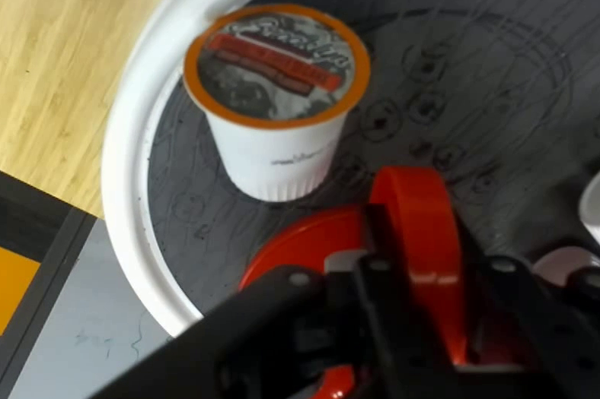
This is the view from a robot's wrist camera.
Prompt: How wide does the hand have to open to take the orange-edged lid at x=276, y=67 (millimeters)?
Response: Probably around 48 mm.

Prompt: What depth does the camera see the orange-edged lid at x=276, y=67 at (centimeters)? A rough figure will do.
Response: Estimated at 14 cm.

